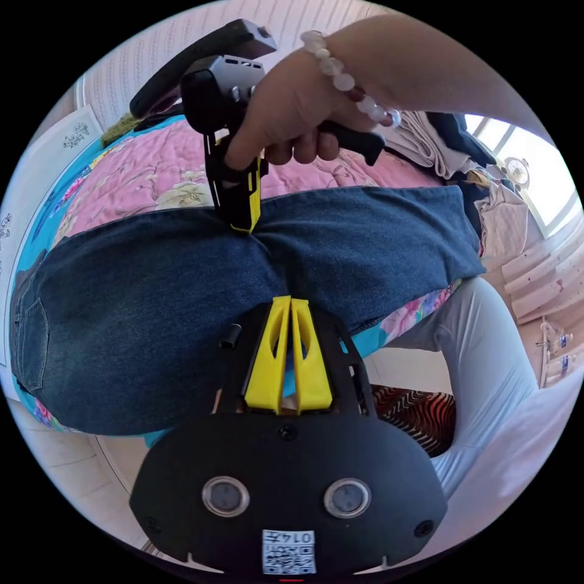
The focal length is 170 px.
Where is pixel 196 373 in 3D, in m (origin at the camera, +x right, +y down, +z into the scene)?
(-0.083, 0.063, 0.122)

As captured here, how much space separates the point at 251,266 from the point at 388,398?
0.412 meters

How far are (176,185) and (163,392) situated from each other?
26.7 cm

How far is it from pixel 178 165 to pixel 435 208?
514mm

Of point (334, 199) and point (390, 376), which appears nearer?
point (334, 199)

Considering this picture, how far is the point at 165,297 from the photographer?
0.130 meters

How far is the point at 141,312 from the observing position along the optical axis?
120 mm

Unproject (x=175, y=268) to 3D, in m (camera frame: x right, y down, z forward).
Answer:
(-0.115, -0.028, 0.140)

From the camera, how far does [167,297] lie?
0.131 metres

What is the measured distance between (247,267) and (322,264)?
72 mm

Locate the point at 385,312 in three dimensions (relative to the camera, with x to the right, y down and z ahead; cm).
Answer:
(10.6, 1.7, 18.3)

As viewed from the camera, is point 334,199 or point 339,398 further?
point 334,199

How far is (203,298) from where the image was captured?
0.138 metres

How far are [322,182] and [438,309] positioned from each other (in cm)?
40.2

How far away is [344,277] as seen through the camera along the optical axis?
0.170 m

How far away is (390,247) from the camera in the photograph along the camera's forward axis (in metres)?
0.202

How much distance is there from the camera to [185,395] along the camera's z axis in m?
0.115

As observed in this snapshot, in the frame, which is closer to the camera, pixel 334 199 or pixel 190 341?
pixel 190 341

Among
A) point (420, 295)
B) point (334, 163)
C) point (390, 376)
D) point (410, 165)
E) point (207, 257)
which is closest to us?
point (207, 257)

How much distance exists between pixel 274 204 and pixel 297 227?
0.054m

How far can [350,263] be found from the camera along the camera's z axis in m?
0.177

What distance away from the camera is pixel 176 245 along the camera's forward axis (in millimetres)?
147

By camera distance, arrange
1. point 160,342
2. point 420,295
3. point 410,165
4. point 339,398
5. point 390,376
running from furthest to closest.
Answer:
1. point 390,376
2. point 410,165
3. point 420,295
4. point 160,342
5. point 339,398
